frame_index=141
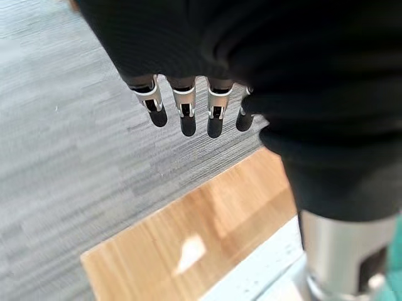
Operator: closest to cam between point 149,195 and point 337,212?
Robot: Point 337,212
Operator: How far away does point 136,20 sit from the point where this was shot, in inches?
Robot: Approximately 2.5 inches
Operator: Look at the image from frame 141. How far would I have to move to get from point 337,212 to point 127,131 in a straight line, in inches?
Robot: Approximately 29.5 inches
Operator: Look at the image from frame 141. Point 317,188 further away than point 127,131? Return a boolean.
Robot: False
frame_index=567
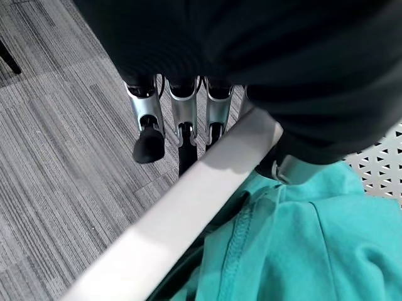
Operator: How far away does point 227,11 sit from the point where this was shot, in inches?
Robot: Approximately 1.9 inches
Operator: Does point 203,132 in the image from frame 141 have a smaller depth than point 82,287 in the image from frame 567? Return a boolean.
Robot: False
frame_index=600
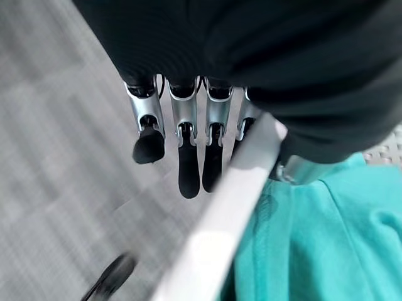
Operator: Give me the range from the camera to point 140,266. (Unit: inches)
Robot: Approximately 23.7 inches
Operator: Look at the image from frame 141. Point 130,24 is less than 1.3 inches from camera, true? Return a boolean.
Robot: False
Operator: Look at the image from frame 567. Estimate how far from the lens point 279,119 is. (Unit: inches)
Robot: Approximately 3.0 inches
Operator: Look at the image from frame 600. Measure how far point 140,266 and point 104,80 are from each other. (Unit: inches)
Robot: Approximately 26.7 inches
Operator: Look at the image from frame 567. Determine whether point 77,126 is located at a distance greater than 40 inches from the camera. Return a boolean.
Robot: False
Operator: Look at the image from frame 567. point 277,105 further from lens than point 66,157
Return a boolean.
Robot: False
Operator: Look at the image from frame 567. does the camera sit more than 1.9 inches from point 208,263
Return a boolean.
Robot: True
